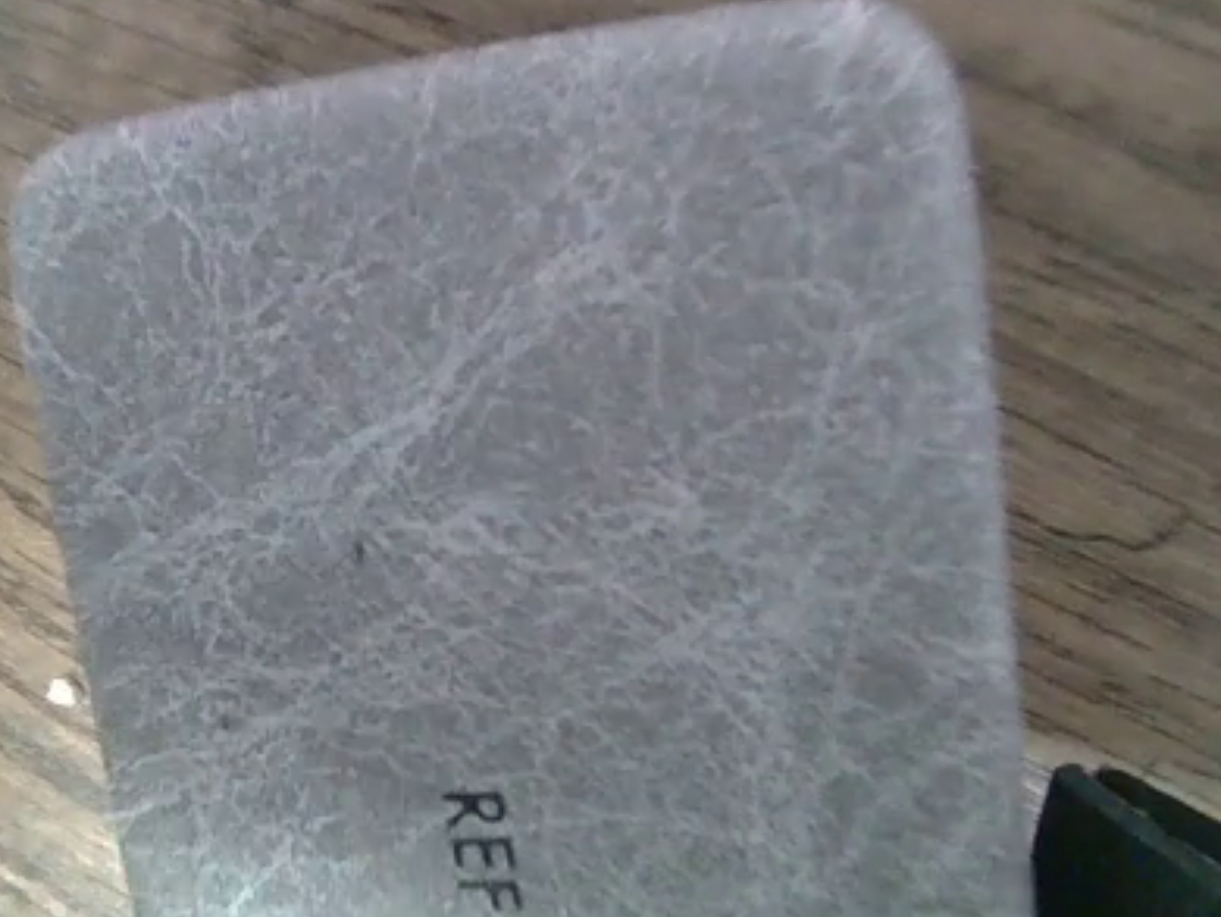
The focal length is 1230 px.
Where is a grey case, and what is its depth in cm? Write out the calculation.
Pixel: (521, 411)
Opposite edges: (85, 650), (1002, 568)
Apparent span = sqrt((1002 - 85)^2 + (650 - 568)^2) = 921 px
Real span: about 6.3 cm
Distance from the camera = focal length * real span / apparent span = 1230 * 6.3 / 921 = 8.4 cm
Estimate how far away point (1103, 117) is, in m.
0.098
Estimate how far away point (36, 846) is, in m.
0.138
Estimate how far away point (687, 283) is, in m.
0.074
